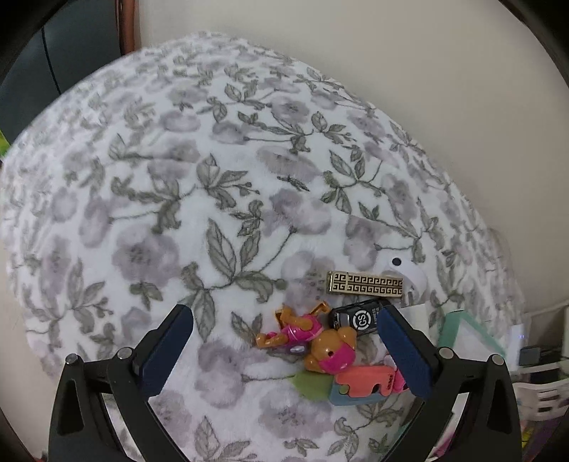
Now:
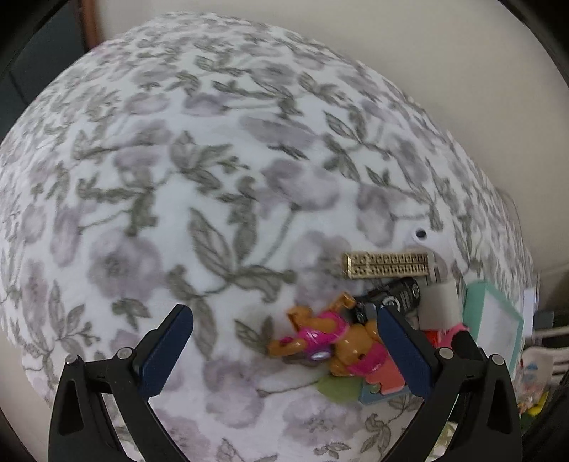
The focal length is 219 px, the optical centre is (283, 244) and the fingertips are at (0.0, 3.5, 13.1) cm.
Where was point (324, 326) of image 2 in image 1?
[303, 325]
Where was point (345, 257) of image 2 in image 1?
[329, 275]
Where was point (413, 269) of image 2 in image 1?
[387, 291]
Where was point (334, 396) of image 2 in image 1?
[307, 391]
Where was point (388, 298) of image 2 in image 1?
[361, 312]
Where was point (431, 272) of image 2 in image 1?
[405, 296]
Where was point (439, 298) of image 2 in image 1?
[409, 318]
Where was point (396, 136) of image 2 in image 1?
[391, 176]
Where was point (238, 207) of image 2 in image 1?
[247, 223]
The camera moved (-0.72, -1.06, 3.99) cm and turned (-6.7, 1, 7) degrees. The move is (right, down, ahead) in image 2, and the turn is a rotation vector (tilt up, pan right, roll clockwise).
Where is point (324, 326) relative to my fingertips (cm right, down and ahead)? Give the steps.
Same point in image 1: (303, 325)
Lens distortion: small
With the camera's turn undone = (303, 325) rotated by (6.7, -1, -7) degrees = (306, 294)
Parallax in y = 294 − 326 = -32 px
Pixels from centre = 294 − 244 = 50 px
Depth = (focal length × move down − pixels from centre × move ahead) ÷ parallax = (219 × (-1.06) − 50 × 3.99) ÷ (-32) = (-232.14 − 199.5) ÷ (-32) = -431.64 ÷ (-32) = 13.5 cm
Right of the camera ≈ 2.7 cm
Down from the camera ≈ 5.4 cm
Offset = (right, down, depth) − fingertips = (2.7, 5.4, 13.5) − (0.0, 3.5, 13.1) = (2.7, 1.9, 0.4) cm
Between the fingers? no
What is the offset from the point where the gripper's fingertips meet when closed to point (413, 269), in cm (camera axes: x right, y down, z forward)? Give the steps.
Same point in image 1: (387, 291)
Lens distortion: too large to triangulate
Depth by eye ≈ 16.3 cm
Right of the camera ≈ 11.1 cm
Down from the camera ≈ 2.1 cm
Offset = (right, down, depth) − fingertips = (11.1, 2.1, 16.3) − (0.0, 3.5, 13.1) = (11.1, -1.4, 3.2) cm
Between the fingers? no
